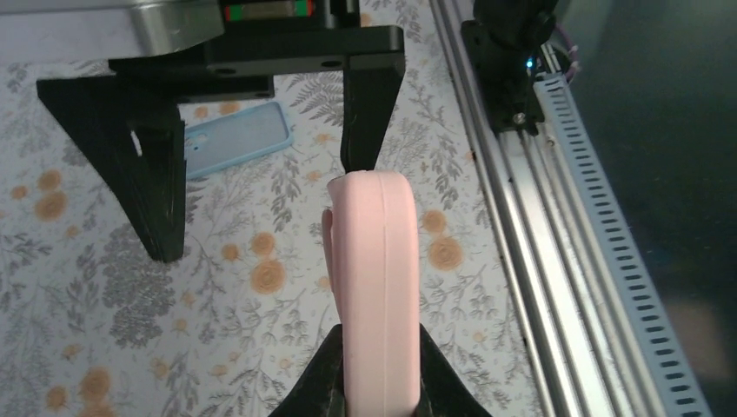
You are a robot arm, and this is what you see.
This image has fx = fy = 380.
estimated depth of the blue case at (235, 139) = 50.4 centimetres.
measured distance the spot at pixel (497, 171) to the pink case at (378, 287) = 44.0 centimetres.
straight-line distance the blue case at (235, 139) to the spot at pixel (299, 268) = 20.4 centimetres.
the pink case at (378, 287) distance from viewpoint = 6.1 centimetres.
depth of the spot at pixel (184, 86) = 17.2 centimetres.
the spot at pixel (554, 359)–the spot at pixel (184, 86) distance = 39.9 centimetres.
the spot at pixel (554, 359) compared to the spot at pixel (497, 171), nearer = The spot at pixel (554, 359).
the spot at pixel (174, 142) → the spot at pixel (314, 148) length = 31.8 centimetres.
